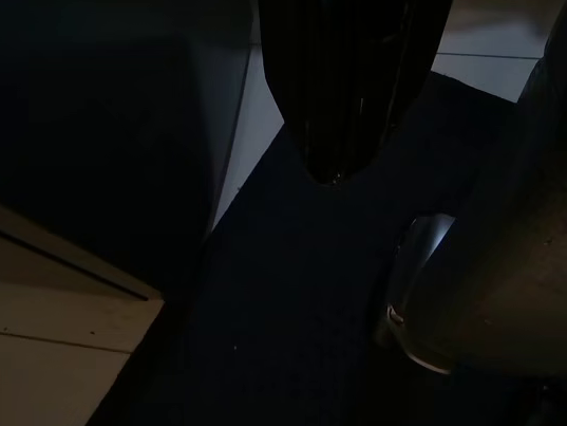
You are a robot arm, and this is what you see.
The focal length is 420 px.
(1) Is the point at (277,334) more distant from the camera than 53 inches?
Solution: No
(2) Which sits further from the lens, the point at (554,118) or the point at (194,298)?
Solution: The point at (194,298)
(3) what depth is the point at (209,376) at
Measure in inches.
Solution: 21.8 inches
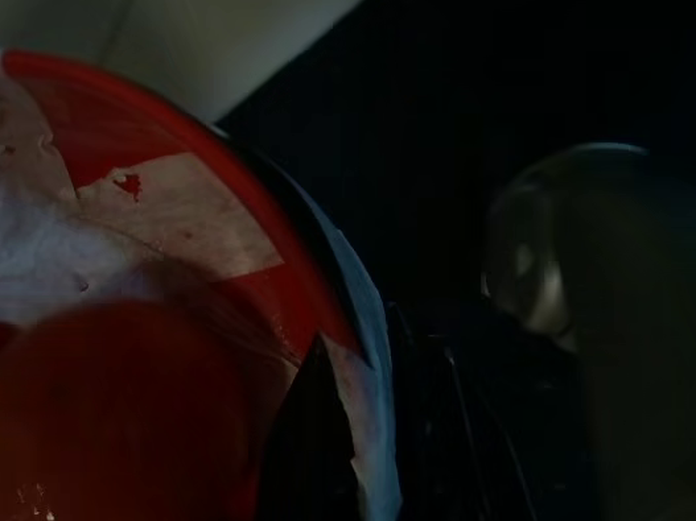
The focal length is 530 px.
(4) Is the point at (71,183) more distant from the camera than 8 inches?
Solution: No
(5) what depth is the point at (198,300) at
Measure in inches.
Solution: 5.0 inches
